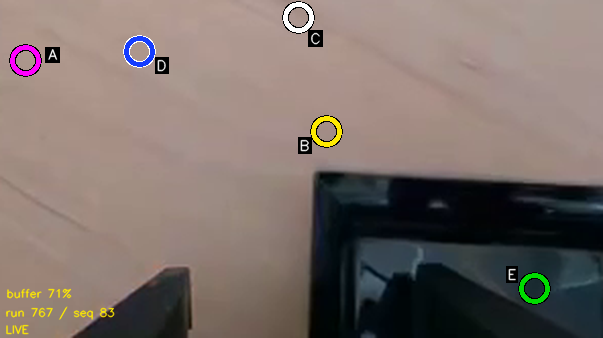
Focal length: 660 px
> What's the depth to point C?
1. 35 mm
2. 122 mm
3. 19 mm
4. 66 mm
2
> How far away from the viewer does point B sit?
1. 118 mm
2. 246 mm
1
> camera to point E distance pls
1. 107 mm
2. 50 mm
1
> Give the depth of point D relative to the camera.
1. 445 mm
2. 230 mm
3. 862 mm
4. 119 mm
4
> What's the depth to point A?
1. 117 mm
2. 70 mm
1
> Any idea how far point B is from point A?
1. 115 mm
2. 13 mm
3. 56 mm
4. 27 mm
3
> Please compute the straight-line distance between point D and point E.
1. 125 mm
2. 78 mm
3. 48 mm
2
